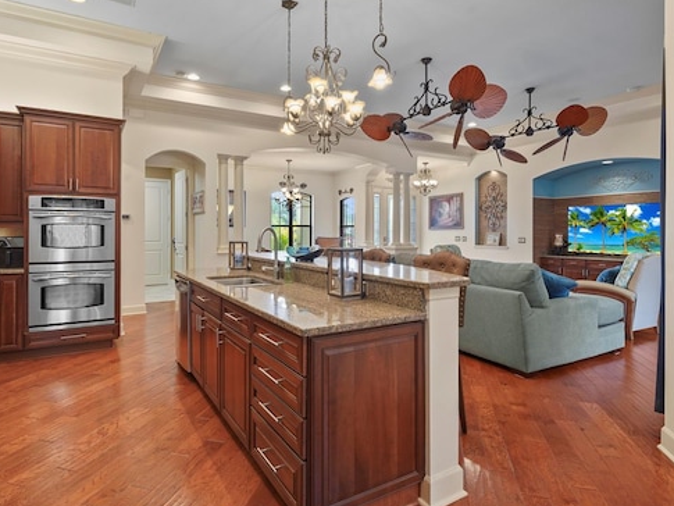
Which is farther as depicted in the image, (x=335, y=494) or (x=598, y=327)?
(x=598, y=327)

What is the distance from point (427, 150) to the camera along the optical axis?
871 centimetres

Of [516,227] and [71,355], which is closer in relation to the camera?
[71,355]

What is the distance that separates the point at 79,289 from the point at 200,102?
3203 millimetres

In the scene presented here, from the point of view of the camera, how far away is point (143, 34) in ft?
14.2

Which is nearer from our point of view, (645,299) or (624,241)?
(645,299)

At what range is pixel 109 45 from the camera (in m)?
4.34

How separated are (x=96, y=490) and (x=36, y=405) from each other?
53.0 inches

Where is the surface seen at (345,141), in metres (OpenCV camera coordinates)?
(0.15, -2.12, 7.70)

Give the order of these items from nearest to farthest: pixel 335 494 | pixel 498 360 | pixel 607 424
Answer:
pixel 335 494 → pixel 607 424 → pixel 498 360

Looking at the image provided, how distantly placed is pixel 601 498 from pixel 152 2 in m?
4.84

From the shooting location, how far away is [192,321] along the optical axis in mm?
3211

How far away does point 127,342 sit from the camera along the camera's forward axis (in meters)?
4.51

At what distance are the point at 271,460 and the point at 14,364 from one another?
3.29m

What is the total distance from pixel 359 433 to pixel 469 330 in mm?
2571

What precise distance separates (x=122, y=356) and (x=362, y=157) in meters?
5.50

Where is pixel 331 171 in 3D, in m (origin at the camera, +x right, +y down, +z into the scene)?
(-0.18, -2.43, 12.12)

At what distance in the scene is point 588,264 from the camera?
309 inches

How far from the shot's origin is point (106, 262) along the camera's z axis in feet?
13.7

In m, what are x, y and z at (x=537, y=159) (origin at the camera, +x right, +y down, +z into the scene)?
(4.03, -1.90, 8.30)

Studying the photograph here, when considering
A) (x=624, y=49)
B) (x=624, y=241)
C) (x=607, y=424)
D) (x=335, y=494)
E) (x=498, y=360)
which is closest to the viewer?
(x=335, y=494)

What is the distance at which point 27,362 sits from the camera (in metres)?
3.88

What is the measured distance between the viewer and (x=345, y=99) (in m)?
3.54
